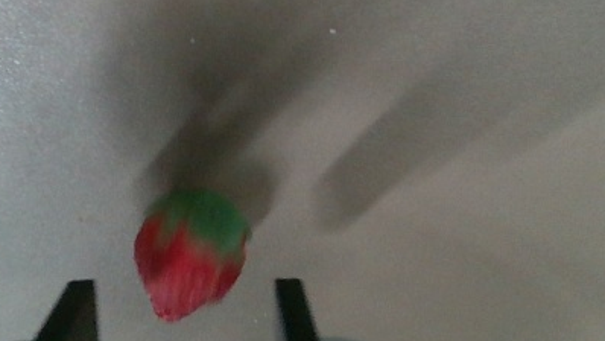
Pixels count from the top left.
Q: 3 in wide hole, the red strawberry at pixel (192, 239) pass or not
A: yes
